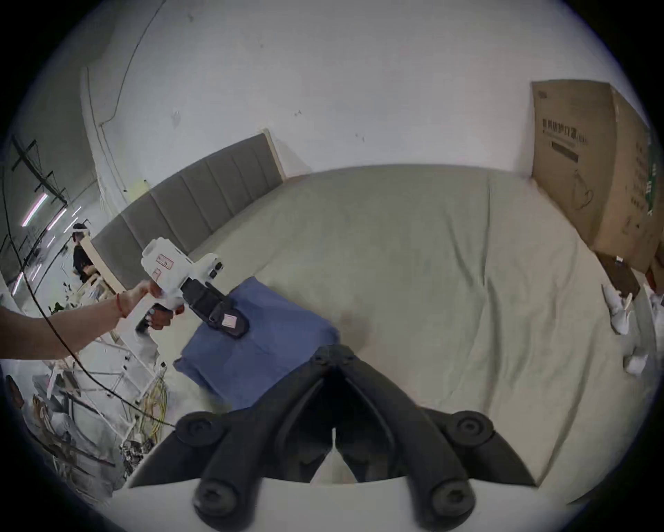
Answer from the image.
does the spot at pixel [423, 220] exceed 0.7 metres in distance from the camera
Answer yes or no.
no
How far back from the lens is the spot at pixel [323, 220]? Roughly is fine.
roughly 0.61 metres
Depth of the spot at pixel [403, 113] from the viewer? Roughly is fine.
roughly 0.72 metres
